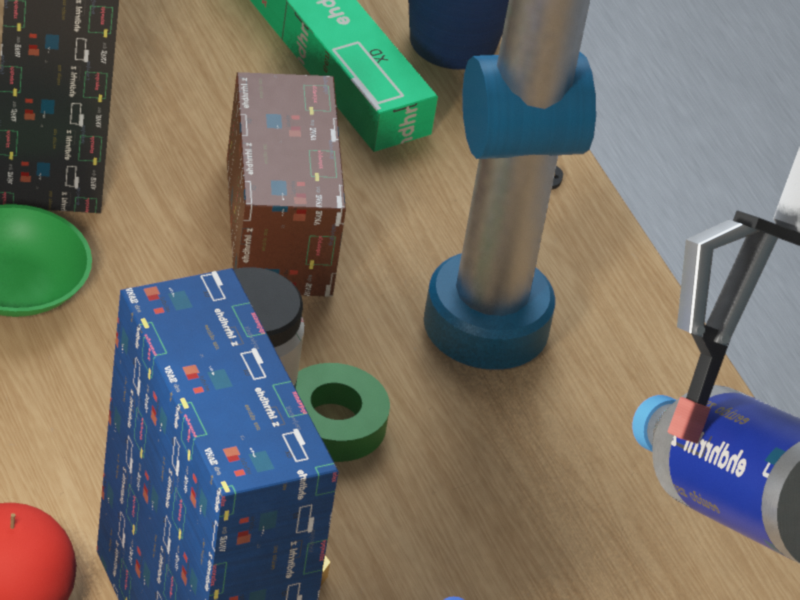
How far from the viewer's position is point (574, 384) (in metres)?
2.234

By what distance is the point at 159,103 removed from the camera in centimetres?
237.8

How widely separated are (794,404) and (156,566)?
4.459 feet

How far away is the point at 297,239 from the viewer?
7.303 feet

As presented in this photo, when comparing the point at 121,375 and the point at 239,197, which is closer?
the point at 121,375

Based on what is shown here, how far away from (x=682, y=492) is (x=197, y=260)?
1.912 feet

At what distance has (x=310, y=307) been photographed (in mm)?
2255

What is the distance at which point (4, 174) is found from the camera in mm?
2267

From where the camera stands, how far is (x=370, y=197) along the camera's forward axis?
7.666ft

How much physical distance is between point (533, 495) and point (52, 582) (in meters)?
0.324

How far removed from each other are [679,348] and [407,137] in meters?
0.248

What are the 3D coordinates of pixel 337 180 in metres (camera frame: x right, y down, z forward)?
(-0.039, -0.075, 2.229)

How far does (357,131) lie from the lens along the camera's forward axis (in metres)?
2.380

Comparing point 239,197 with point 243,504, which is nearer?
point 243,504

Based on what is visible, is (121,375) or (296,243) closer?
(121,375)

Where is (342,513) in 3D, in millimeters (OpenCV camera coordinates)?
(-35, 128, 2131)

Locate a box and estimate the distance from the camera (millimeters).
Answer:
(286, 178), 2225 millimeters

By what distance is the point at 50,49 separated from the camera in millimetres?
2196
